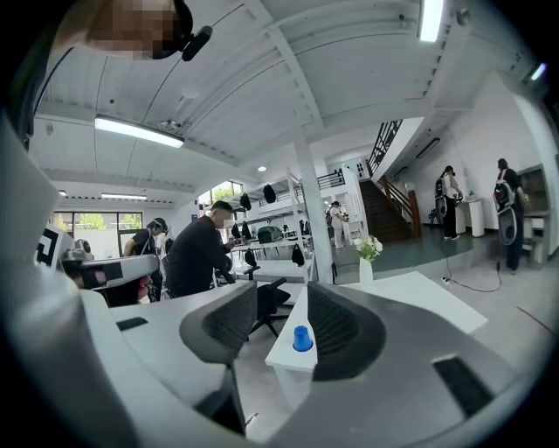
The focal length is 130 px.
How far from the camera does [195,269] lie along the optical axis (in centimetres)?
88.0

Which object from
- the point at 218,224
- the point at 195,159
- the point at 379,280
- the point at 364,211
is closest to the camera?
the point at 379,280

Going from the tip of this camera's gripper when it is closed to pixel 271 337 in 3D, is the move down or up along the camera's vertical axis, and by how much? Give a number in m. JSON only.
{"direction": "down", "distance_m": 1.304}

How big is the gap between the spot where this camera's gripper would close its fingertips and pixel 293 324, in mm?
582

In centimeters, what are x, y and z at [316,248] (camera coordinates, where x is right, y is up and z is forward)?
(52.4, -43.9, 196.1)

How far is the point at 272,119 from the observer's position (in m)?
1.775

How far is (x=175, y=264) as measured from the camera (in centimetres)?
81.0

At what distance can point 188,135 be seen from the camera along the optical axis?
1.646m

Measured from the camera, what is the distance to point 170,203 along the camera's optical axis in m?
4.252

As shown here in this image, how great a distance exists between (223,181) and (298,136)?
7.021 feet

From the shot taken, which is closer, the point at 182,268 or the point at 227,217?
the point at 182,268

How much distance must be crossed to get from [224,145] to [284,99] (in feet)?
4.466

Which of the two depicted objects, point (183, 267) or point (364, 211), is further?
point (364, 211)

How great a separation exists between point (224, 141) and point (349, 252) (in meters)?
2.796

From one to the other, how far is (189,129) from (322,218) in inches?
97.02

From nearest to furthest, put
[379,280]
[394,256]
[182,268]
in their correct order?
[379,280] < [182,268] < [394,256]

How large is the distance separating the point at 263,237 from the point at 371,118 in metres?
2.562

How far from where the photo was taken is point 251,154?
252.8 centimetres

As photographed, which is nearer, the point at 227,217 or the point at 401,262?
the point at 227,217

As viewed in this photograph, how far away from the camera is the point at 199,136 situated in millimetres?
1775

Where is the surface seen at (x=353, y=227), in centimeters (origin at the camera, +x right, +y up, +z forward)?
(206.3, -22.5, 357.3)

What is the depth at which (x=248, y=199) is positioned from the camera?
1928mm

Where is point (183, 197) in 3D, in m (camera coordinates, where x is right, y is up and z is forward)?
(-3.559, 0.827, 4.092)

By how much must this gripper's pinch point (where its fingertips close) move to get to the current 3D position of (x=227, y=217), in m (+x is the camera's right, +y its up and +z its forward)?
(-0.507, 0.079, 1.077)

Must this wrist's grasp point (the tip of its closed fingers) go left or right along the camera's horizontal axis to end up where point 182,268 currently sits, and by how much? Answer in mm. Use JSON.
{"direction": "left", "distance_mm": 737}

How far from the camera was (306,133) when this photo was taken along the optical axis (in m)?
1.991

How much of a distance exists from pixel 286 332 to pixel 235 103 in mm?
2283
